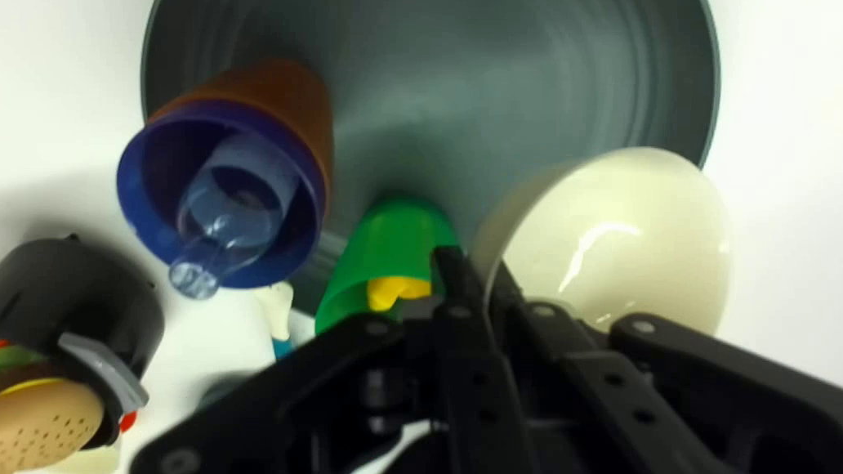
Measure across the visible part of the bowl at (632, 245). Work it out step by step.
Real span ≈ 7.0 cm
Edges: (481, 235), (730, 242)
Span in pixels = sqrt((730 - 481)^2 + (242 - 235)^2) = 249 px
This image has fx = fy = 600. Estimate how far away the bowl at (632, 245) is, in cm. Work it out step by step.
Distance = focal length * real span / span in pixels = 600 * 7.0 / 249 = 16.9 cm
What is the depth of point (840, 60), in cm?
26.2
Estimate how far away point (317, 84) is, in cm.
27.4
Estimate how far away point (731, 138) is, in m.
0.287
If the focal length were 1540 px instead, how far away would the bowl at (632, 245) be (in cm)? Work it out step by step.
Distance = focal length * real span / span in pixels = 1540 * 7.0 / 249 = 43.3 cm
